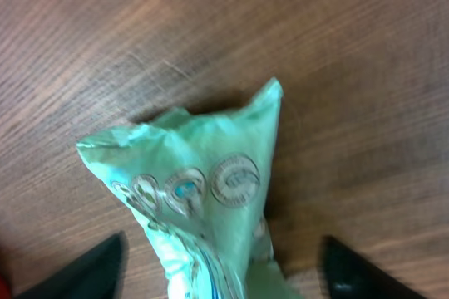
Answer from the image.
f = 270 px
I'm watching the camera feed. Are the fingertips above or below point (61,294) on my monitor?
above
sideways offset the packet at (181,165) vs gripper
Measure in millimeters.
left by 14
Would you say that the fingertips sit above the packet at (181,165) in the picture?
no
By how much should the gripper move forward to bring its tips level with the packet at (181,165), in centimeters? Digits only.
1.2
